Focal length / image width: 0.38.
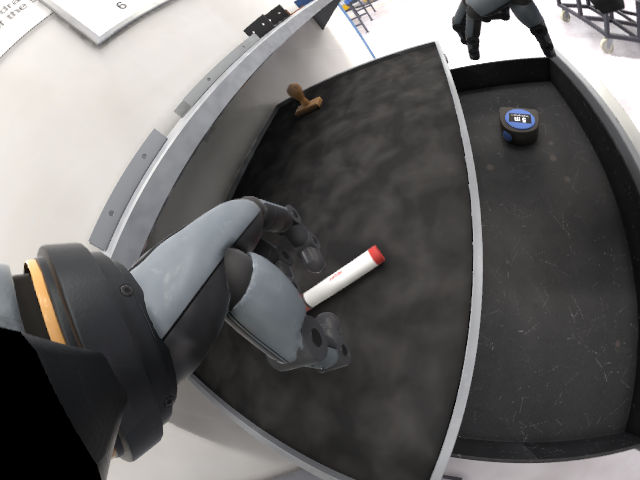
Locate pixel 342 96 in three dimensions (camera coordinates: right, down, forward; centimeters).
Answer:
(4.5, -28.8, 43.0)

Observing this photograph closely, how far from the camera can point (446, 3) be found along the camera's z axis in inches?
98.82

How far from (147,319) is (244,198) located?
0.313 feet

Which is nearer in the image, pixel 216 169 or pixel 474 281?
pixel 474 281

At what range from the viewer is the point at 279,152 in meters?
0.460

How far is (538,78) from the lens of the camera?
273 millimetres

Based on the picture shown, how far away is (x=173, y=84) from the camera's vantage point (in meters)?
0.383

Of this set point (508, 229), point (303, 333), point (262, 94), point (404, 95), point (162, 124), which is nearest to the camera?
point (303, 333)

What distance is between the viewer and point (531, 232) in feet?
0.749

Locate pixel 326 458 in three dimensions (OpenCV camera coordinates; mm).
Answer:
(6, 197, 157)

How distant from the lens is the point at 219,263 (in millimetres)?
76

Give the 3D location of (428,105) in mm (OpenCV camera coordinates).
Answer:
(151, -187, 281)

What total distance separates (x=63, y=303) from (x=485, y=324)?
323 mm

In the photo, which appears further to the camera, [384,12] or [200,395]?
[384,12]

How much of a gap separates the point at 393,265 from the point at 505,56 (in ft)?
8.710

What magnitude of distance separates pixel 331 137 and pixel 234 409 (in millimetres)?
423

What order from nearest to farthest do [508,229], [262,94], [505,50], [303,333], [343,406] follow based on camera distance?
[303,333] → [343,406] → [508,229] → [262,94] → [505,50]

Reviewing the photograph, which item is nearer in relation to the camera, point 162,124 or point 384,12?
point 162,124

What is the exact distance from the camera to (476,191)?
0.607 ft

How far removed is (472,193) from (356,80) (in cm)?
38.9

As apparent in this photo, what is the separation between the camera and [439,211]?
0.211m

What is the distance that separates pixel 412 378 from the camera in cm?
16.0

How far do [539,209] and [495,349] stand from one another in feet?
0.625
